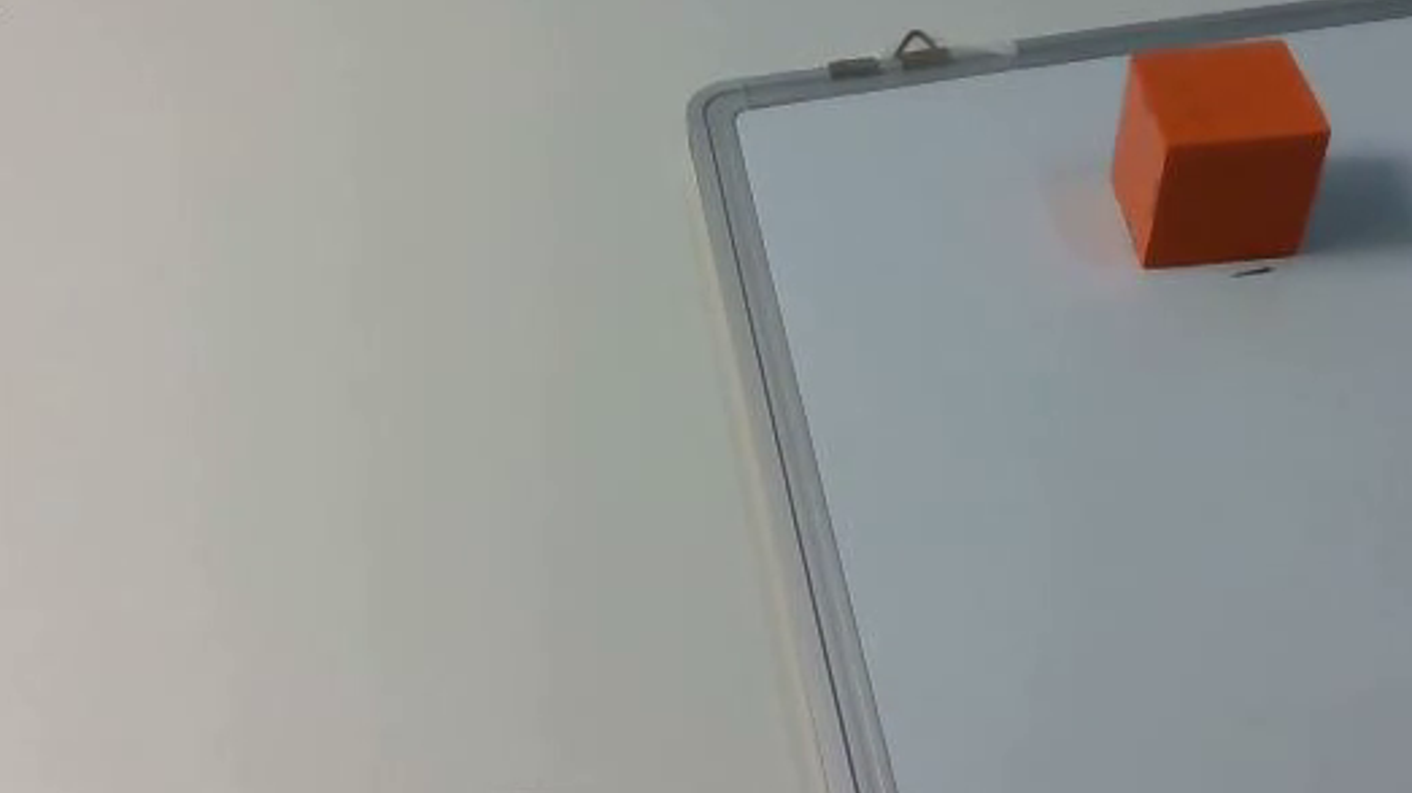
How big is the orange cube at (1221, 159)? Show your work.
Actual span ≈ 6.7 cm
Endpoints: (1211, 46), (1230, 260)
Apparent span = √((1230 − 1211)² + (260 − 46)²) = 215 px
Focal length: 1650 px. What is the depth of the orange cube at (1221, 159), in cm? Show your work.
Distance = focal length × actual span / apparent span = 1650 × 6.7 / 215 = 51.4 cm
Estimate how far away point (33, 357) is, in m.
0.559
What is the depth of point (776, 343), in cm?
53.2
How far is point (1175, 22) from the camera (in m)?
0.632
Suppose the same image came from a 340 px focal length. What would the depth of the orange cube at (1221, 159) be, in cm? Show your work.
Distance = focal length × actual span / apparent span = 340 × 6.7 / 215 = 10.6 cm
